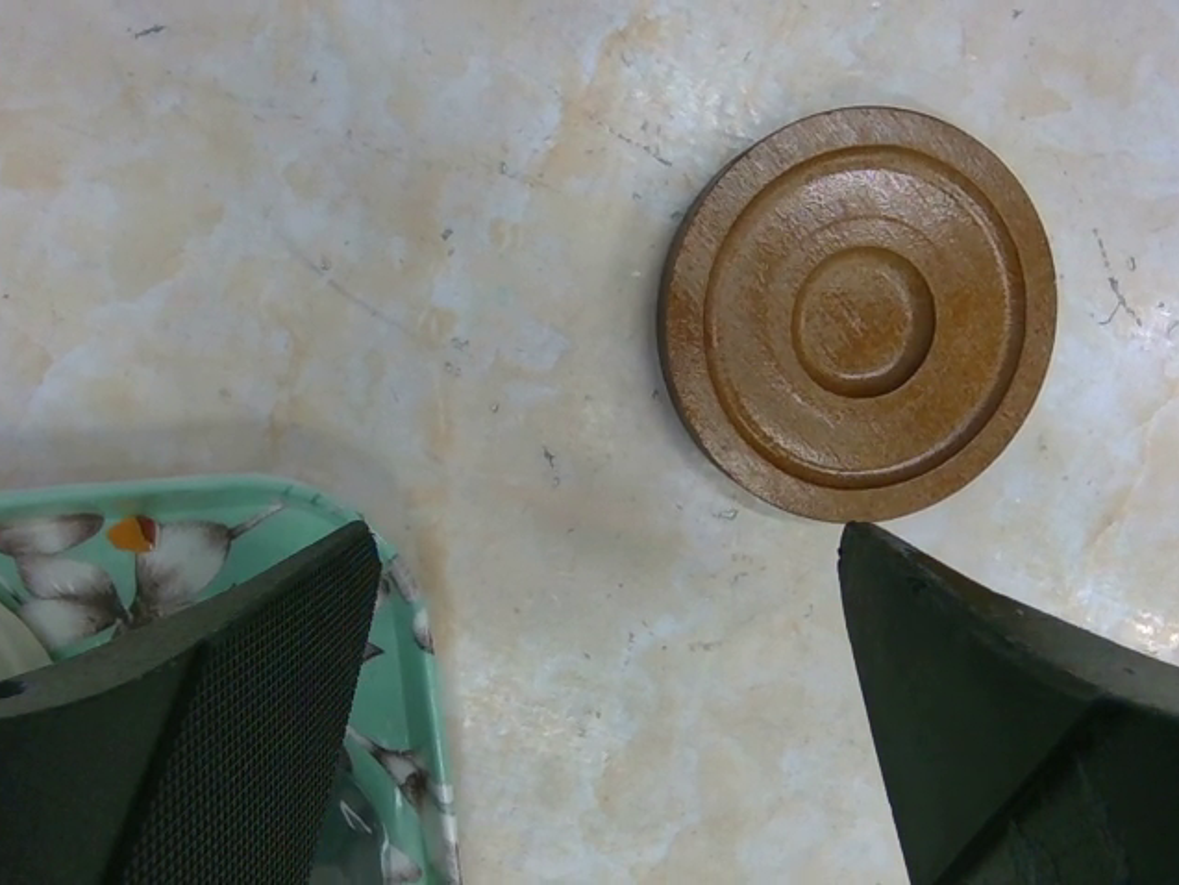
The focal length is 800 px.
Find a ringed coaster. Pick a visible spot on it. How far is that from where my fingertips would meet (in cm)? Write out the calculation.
Where the fingertips would meet: pixel (607, 545), depth ~ 14.9 cm
Ringed coaster: pixel (857, 291), depth ~ 21.4 cm
Forward = object depth - fingertip depth = 21.4 - 14.9 = 6.5 cm
Right of the fingertips ~ 6.7 cm
Down from the fingertips ~ -5.9 cm
Distance = sqrt(forward**2 + right**2 + down**2) = sqrt(6.5**2 + 6.7**2 + (-5.9)**2) = 11.0 cm
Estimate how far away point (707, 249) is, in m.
0.205
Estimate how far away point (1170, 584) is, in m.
0.248
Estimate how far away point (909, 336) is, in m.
0.218
